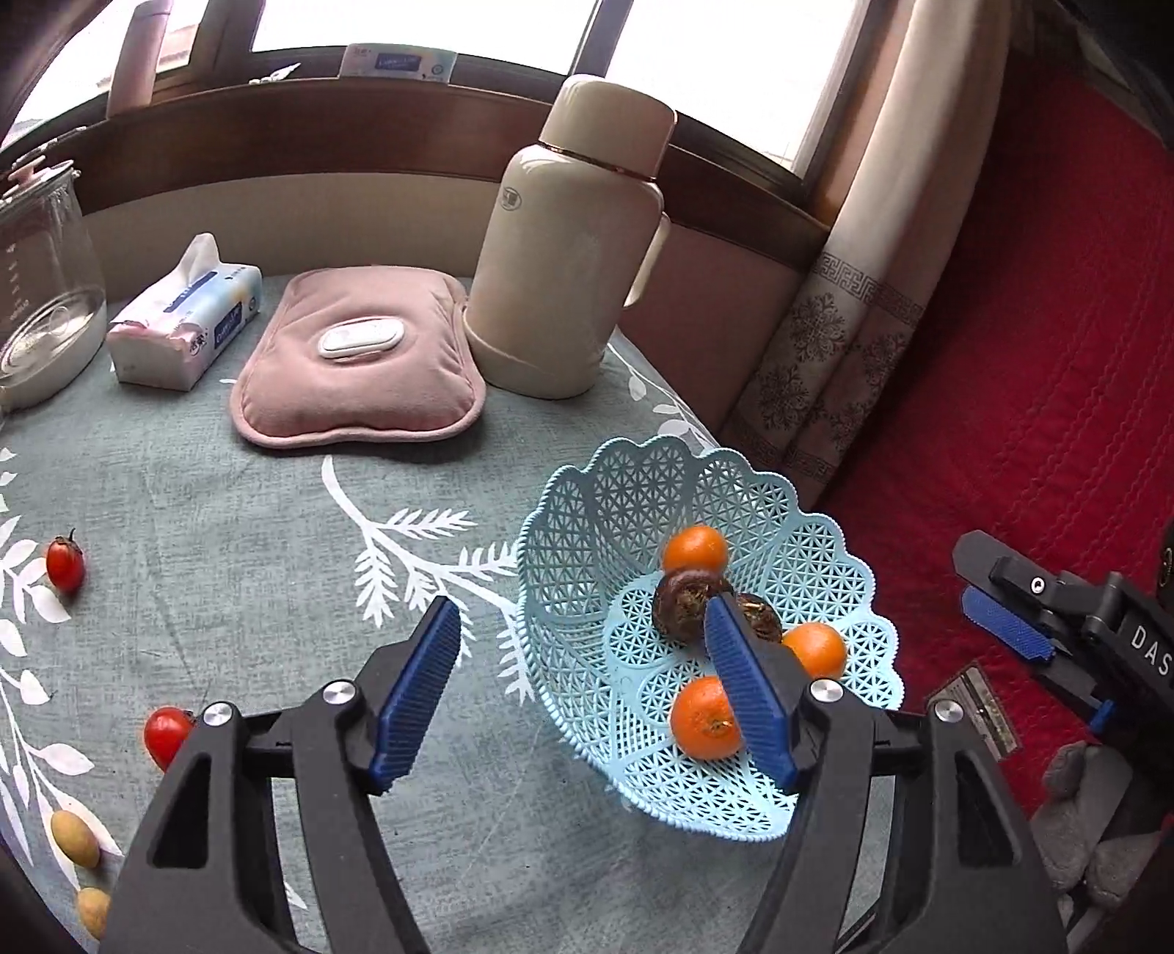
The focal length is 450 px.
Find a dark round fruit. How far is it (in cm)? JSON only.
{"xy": [682, 594], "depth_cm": 21.0}
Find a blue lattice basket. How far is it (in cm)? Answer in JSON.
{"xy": [609, 680], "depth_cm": 20.2}
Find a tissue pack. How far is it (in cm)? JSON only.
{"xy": [218, 306], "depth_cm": 24.0}
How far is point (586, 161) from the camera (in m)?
0.246
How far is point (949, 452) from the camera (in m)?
0.709
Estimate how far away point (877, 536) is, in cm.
85.3
